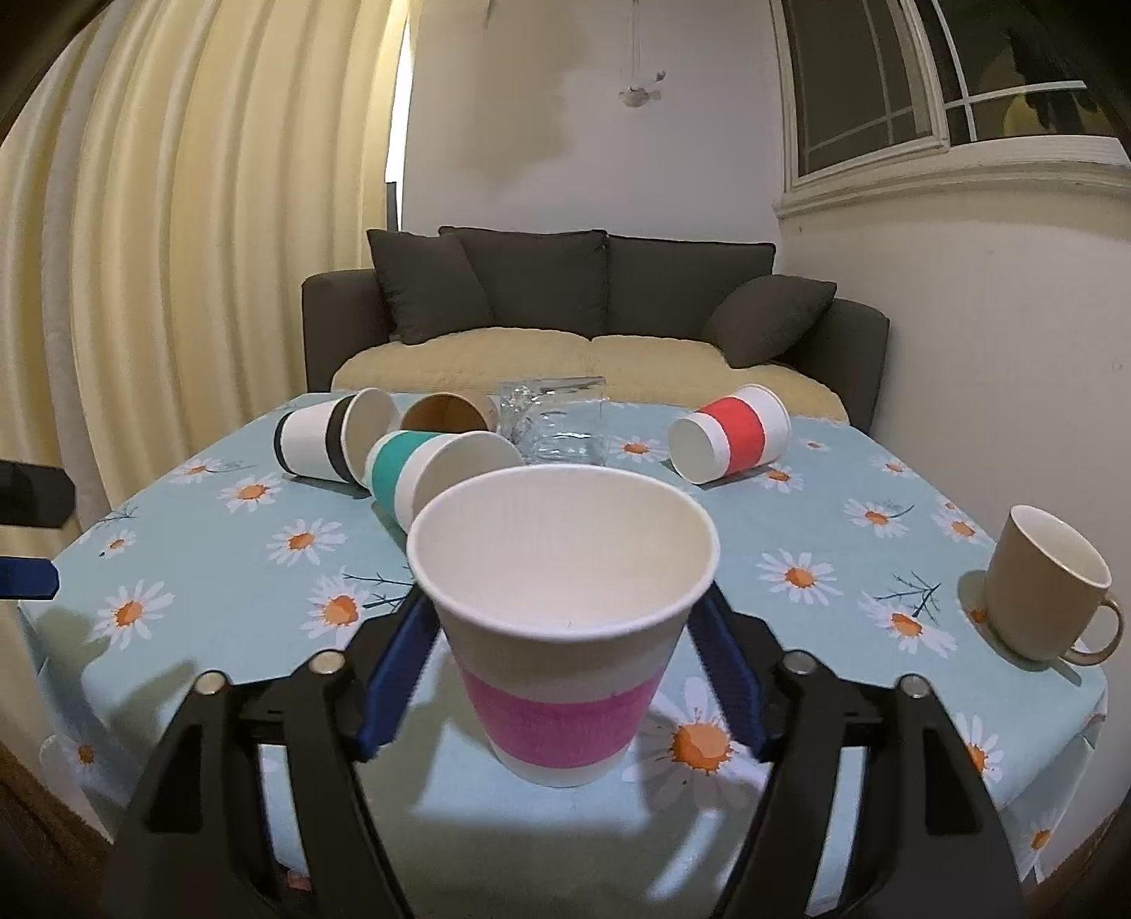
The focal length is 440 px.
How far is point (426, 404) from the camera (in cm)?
30.1
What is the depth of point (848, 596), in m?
0.21
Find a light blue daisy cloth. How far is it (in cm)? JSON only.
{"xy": [812, 509], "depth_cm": 30.0}
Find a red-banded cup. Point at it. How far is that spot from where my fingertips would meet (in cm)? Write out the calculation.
Where the fingertips would meet: pixel (564, 589), depth ≈ 12.9 cm
Red-banded cup: pixel (731, 441), depth ≈ 31.2 cm
Ahead = object depth - fingertip depth = 31.2 - 12.9 = 18.3 cm
Right of the fingertips ≈ 12.9 cm
Down from the fingertips ≈ -5.8 cm
Straight-line distance = √(ahead² + right² + down²) = √(18.3² + 12.9² + (-5.8)²) = 23.1 cm
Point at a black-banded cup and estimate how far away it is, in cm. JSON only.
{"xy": [329, 445], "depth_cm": 27.0}
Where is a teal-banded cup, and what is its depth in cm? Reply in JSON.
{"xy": [432, 478], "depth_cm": 20.2}
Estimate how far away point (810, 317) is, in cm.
86.2
